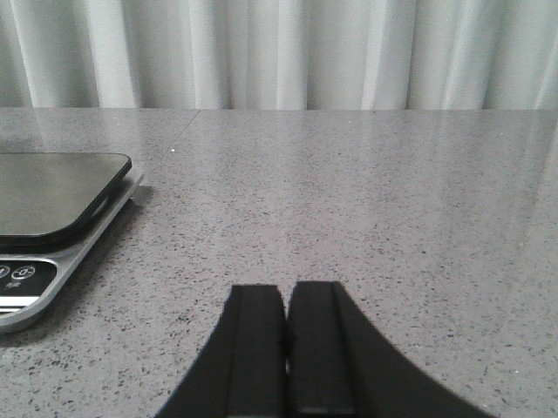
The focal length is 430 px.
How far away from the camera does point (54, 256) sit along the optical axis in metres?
0.262

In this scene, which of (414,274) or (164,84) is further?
(164,84)

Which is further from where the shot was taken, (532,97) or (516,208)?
(532,97)

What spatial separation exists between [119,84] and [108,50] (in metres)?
0.053

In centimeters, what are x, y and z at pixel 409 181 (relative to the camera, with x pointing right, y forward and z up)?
(13.1, 42.4, 1.7)

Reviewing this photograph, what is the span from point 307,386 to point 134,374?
0.163 meters

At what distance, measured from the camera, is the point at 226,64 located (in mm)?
692

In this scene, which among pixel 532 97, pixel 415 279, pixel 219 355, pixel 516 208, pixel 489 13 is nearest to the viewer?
pixel 219 355

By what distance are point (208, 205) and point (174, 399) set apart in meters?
0.312

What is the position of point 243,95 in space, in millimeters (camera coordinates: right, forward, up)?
(-55, 722, 174)

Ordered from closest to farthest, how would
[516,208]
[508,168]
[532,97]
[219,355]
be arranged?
[219,355] < [516,208] < [508,168] < [532,97]

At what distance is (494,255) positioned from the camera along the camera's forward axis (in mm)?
305

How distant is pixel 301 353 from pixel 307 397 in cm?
1.0

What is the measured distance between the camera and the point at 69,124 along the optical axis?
1.998 ft

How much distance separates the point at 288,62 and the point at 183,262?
1.496ft

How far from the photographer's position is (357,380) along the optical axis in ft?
0.235

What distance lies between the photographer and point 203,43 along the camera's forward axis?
656 millimetres

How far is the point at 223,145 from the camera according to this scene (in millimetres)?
524

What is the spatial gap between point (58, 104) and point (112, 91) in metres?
0.097

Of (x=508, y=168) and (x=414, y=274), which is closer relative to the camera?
(x=414, y=274)

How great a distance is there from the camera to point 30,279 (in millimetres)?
242

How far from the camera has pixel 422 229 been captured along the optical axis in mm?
338

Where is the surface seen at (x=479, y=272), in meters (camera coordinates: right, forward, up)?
(0.135, 0.287, -0.049)
